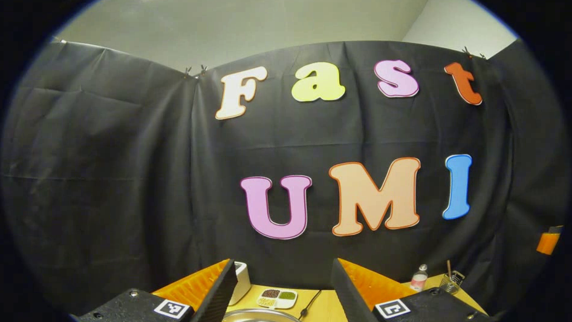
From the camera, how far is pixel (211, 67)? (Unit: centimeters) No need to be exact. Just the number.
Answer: 94
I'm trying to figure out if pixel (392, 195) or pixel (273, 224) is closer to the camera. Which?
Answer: pixel (392, 195)
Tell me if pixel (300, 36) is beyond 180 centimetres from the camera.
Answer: no
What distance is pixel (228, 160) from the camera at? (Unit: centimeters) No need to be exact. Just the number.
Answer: 83
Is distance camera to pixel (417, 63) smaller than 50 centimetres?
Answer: no
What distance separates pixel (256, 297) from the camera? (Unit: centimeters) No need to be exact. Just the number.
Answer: 60
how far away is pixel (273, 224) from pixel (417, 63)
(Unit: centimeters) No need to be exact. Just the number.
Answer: 105
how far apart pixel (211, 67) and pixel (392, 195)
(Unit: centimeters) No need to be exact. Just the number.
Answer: 115
